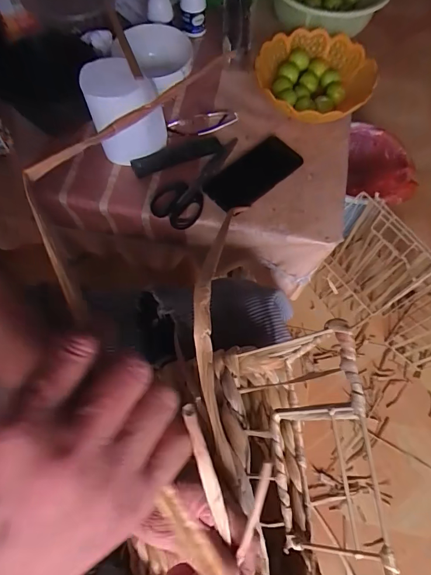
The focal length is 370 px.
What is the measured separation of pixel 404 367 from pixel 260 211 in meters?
0.62

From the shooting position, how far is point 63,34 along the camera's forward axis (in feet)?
2.05

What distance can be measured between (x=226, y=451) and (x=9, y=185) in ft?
1.87

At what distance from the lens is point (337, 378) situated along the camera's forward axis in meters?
0.91

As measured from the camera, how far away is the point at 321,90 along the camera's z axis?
0.65m

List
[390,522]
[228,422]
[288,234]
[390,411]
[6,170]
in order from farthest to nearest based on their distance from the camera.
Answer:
1. [390,411]
2. [390,522]
3. [6,170]
4. [288,234]
5. [228,422]

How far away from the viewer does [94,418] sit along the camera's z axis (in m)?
0.17

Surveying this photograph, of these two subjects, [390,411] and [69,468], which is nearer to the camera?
[69,468]

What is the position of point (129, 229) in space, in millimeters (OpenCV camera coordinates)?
(-145, -98, 626)

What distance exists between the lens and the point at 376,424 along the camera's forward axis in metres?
0.86

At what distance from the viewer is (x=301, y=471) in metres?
0.39

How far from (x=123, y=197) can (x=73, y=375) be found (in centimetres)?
44.5

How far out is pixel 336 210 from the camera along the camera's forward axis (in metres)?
0.57

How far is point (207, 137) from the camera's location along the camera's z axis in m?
0.63

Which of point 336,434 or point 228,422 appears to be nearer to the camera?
point 228,422

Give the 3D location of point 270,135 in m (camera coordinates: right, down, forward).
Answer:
(0.095, -0.260, 0.633)

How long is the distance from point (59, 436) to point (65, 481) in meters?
0.02

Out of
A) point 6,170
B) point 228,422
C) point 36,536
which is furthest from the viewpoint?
point 6,170

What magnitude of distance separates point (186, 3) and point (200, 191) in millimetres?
411

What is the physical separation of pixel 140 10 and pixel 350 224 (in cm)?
65.9

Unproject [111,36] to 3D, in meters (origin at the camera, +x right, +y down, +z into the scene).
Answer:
(-0.169, -0.408, 0.601)

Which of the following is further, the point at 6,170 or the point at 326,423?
the point at 326,423

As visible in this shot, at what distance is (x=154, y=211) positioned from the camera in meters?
0.57
